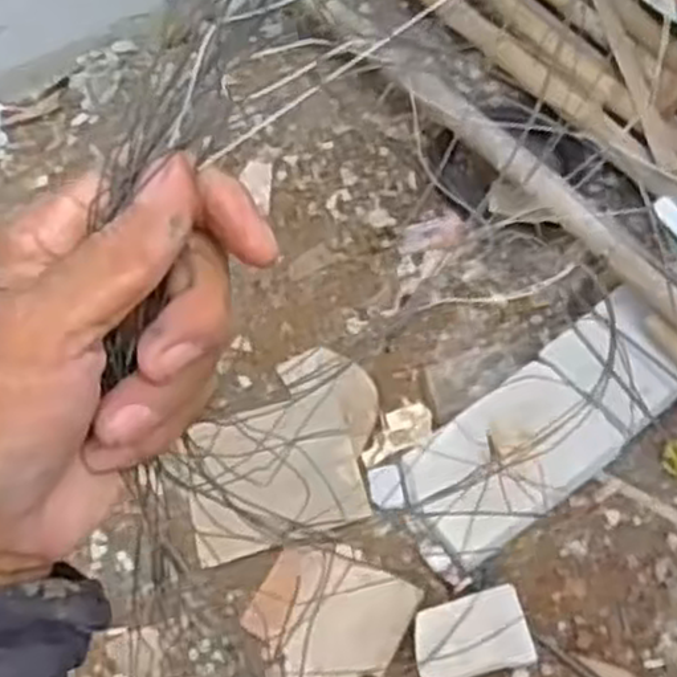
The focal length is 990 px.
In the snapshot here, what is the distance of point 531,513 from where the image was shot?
1576mm

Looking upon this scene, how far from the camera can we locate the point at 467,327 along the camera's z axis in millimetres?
1745

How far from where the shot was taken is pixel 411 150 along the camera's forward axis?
196.6 centimetres

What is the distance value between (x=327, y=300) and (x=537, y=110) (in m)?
0.58

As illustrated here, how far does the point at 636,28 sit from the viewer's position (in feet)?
6.49

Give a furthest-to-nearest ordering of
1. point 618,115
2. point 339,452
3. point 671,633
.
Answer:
1. point 618,115
2. point 339,452
3. point 671,633

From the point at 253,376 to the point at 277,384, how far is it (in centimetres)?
4.5

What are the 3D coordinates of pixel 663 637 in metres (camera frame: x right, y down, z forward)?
(0.488, 0.450, 1.477)

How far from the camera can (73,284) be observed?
0.29 m

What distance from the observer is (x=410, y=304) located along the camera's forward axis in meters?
1.78

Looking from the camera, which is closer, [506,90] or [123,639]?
[123,639]

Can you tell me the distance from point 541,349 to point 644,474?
0.889 feet

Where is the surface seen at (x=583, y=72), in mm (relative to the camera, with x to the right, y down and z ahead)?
(466, -507, 1855)

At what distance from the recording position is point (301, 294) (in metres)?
1.81

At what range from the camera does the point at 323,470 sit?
1635 millimetres

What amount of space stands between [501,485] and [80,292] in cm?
137.4

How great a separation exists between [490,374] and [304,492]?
0.37 metres

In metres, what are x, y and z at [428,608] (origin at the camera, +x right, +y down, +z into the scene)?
(0.136, 0.407, 1.495)

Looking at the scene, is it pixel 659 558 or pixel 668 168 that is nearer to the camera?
pixel 659 558

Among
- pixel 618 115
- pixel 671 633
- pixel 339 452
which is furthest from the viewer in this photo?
pixel 618 115

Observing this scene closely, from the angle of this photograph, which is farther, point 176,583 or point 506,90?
point 506,90

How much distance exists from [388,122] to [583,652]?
42.66 inches

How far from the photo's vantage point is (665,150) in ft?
5.84
